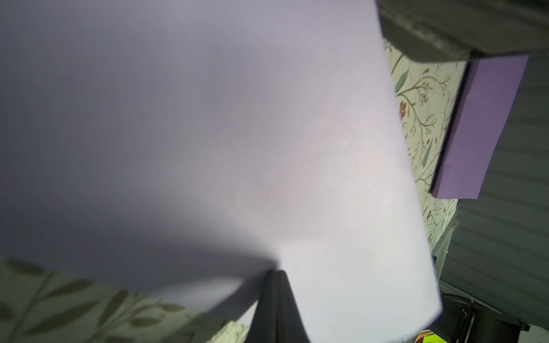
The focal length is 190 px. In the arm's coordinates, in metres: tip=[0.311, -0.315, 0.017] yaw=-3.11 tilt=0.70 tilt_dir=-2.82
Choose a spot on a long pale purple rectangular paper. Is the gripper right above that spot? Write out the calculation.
Long pale purple rectangular paper: at (494, 75)
Where the gripper would land: (273, 278)
Gap right in the image ~ 0.317 m
Gap up in the image ~ 0.112 m
Image right, in the arm's axes = (cos(yaw), sin(yaw)) = (cos(-3.11), sin(-3.11)) = (-1.000, -0.032)
Image up, in the arm's axes = (-sin(yaw), cos(yaw)) = (0.032, -1.000)
Move = gap right * image right + gap up * image up = 0.317 * (-1.000, -0.032) + 0.112 * (0.032, -1.000) = (-0.313, -0.122) m
Goal = tip + move = (0.311, -0.315) + (-0.313, -0.122) = (-0.002, -0.437) m
Distance to move = sqrt((-0.313)**2 + (-0.122)**2) = 0.336 m
Lined up (within 0.02 m)? 0.336 >= 0.02, so no
